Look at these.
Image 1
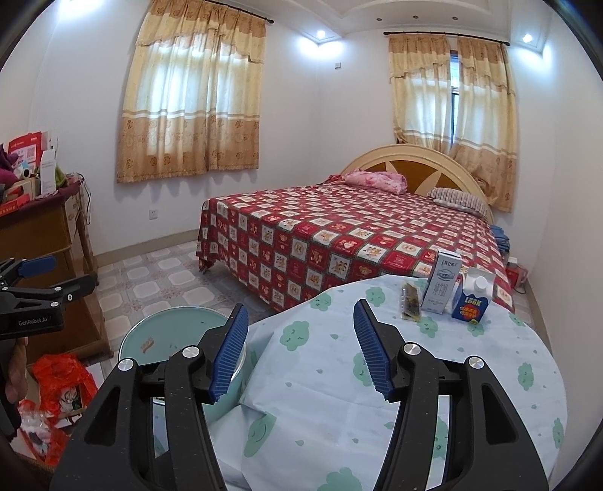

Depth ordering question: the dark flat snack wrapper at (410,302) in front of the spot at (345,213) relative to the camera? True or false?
True.
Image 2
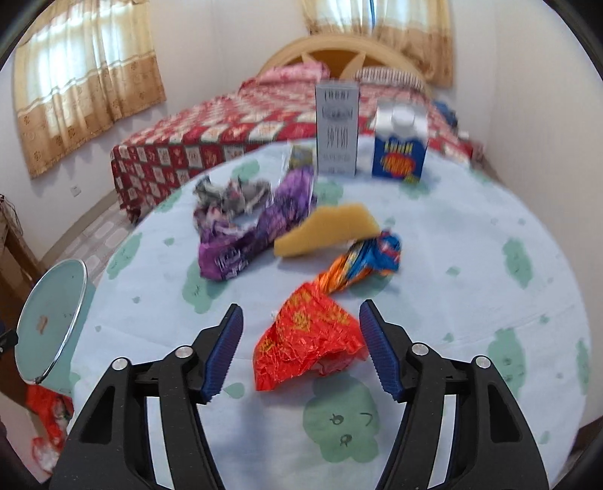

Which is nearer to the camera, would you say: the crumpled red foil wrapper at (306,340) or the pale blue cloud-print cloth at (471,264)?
The crumpled red foil wrapper.
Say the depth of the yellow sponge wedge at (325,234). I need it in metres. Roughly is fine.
0.2 m.
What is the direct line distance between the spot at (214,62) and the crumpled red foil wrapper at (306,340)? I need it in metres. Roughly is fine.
3.2 m.
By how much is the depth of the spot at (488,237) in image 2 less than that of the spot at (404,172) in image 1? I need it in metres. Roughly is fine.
2.2 m.
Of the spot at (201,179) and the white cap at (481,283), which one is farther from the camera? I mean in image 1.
The spot at (201,179).
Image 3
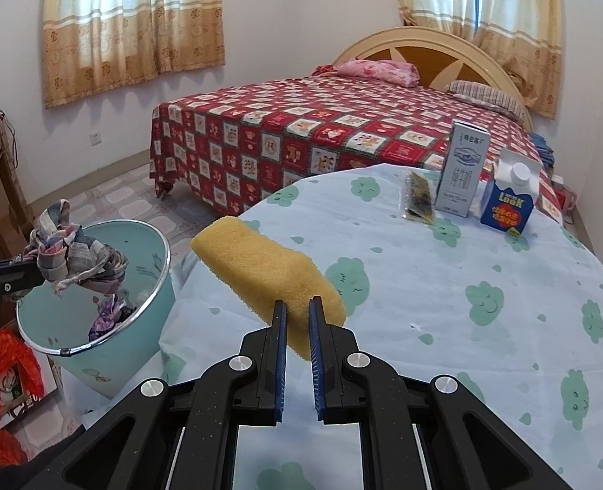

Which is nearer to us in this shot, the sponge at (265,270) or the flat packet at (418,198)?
The sponge.
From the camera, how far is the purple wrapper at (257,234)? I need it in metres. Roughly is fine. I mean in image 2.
0.2 m.
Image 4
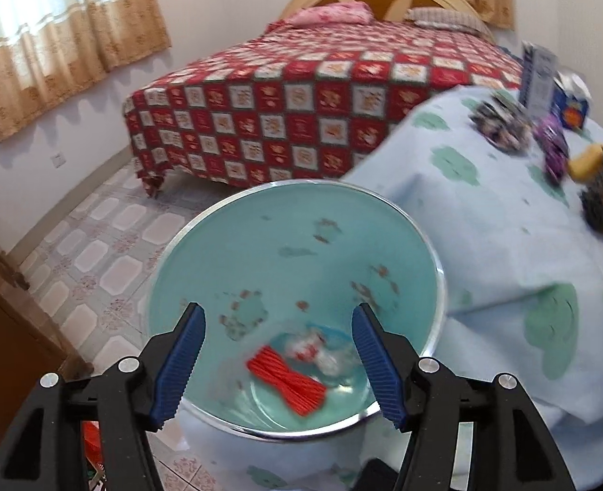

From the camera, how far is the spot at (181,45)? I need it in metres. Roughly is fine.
1.9 m.
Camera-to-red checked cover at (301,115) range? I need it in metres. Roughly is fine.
0.8 m.
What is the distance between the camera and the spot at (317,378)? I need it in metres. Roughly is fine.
0.3 m.
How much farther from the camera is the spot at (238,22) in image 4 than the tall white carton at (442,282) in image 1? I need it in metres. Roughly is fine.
1.9 m.
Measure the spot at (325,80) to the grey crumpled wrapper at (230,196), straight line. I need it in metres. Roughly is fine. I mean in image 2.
2.2 m.
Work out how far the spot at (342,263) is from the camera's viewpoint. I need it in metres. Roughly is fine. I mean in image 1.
0.8 m.
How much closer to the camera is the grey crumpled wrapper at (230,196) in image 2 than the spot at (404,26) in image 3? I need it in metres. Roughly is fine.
1.7 m.
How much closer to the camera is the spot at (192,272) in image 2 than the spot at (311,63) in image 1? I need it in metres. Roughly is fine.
2.4 m.
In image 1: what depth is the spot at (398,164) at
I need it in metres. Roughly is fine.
2.4 m.
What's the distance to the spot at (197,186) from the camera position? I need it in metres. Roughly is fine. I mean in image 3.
1.3 m.
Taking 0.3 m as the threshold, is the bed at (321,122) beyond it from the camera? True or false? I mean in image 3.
True.
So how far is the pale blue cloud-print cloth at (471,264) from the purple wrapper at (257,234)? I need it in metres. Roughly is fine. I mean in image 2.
0.2 m.
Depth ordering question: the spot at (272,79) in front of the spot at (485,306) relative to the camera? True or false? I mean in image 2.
False.
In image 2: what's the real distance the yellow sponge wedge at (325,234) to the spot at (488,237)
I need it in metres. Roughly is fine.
0.2 m.
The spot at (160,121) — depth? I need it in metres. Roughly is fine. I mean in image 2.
1.1 m.
